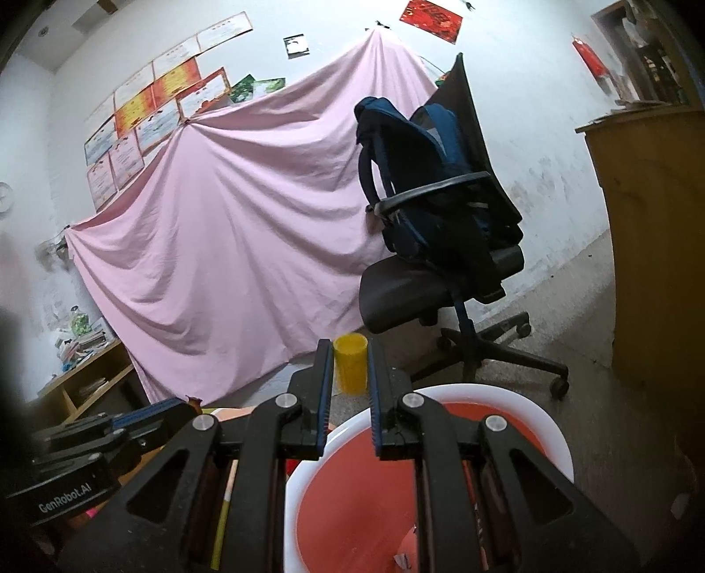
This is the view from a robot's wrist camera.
which is nearer, the spot at (356, 358) or the spot at (189, 345)
spot at (356, 358)

which is nearer, the spot at (361, 60) or the spot at (188, 437)
spot at (188, 437)

Give me the range from the camera to the spot at (327, 299). (in centimeters)
107.9

Quick check: how far is the spot at (356, 358) from the spot at (361, 60) in centimeters?
130.2

What is the depth value of the spot at (339, 52) in centimeters?
92.1

camera to the spot at (518, 135) distance pls
(in centimeters)
105.3

